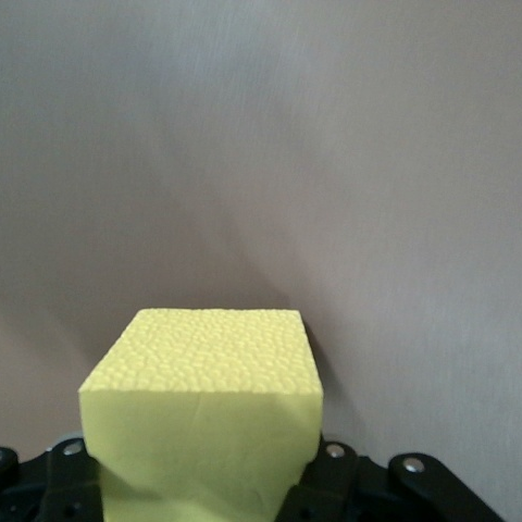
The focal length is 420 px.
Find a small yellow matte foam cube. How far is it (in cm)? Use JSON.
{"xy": [201, 402], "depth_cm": 10.1}
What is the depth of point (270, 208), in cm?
16.6
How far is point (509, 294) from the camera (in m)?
0.155
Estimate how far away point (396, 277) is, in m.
0.161
